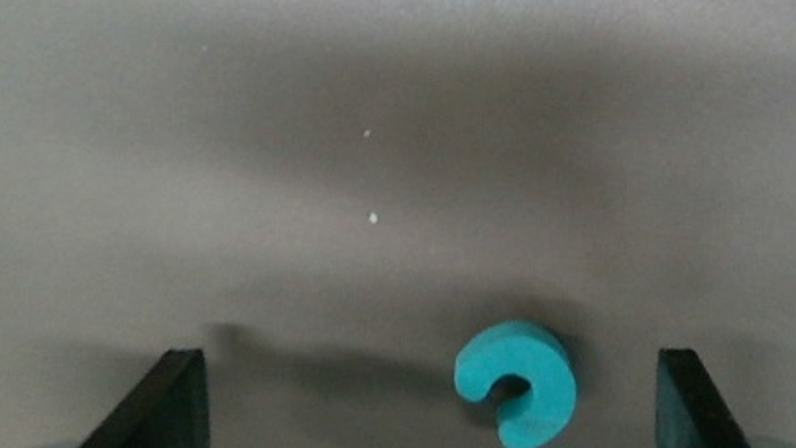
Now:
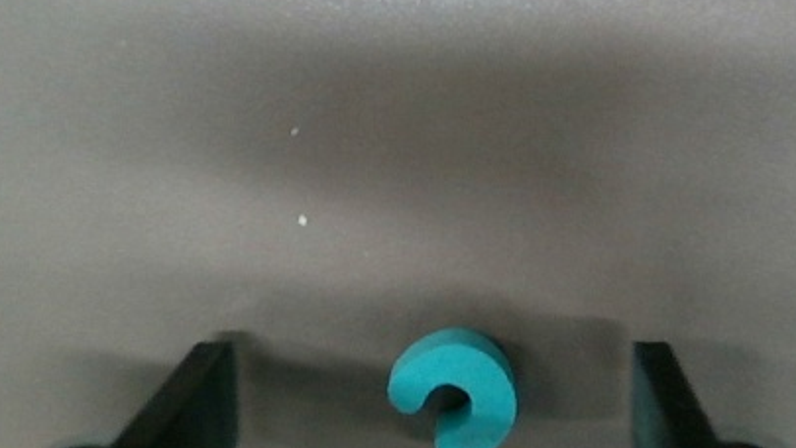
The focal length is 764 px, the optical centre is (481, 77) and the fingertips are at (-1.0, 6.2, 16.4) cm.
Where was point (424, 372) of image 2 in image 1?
[488, 362]
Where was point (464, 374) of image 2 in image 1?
[526, 364]
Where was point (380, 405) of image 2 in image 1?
[445, 394]
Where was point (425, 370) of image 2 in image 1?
[489, 360]
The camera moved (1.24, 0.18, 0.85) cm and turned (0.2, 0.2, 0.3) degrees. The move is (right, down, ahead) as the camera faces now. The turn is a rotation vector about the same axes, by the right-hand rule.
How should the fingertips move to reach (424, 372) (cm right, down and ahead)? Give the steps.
Match in image 1: (488, 362)
Lens distortion: small
Corrected for the turn = (488, 362) rotated by (-0.2, -0.2, -0.3) degrees = (487, 365)
Disparity in x = 487 − 424 = 63 px
Pixels from centre = 487 − 481 = 6 px
Depth = (focal length × move right − pixels from centre × move ahead) / disparity = (764 × 1.24 − 6 × 0.85) / 63 = (947.36 − 5.1) / 63 = 942.26 / 63 = 15.0 cm
Right of the camera = (x − centre x) × depth / focal length = (424 − 481) × 15.0 / 764 = -1.1 cm
Down from the camera = (y − centre y) × depth / focal length = (372 − 77) × 15.0 / 764 = 5.8 cm
From the fingertips = (right, down, depth) − fingertips = (-1.1, 5.8, 15.0) − (-1.0, 6.2, 16.4) = (-0.1, -0.4, -1.4) cm
Between the fingers? yes
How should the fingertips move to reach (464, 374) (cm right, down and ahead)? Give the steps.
Match in image 1: (526, 364)
Lens distortion: small
Corrected for the turn = (526, 364) rotated by (-0.2, -0.2, -0.3) degrees = (525, 367)
Disparity in x = 525 − 464 = 61 px
Pixels from centre = 525 − 481 = 44 px
Depth = (focal length × move right − pixels from centre × move ahead) / disparity = (764 × 1.24 − 44 × 0.85) / 61 = (947.36 − 37.4) / 61 = 909.96 / 61 = 14.9 cm
Right of the camera = (x − centre x) × depth / focal length = (464 − 481) × 14.9 / 764 = -0.3 cm
Down from the camera = (y − centre y) × depth / focal length = (374 − 77) × 14.9 / 764 = 5.8 cm
From the fingertips = (right, down, depth) − fingertips = (-0.3, 5.8, 14.9) − (-1.0, 6.2, 16.4) = (0.7, -0.4, -1.5) cm
Between the fingers? yes
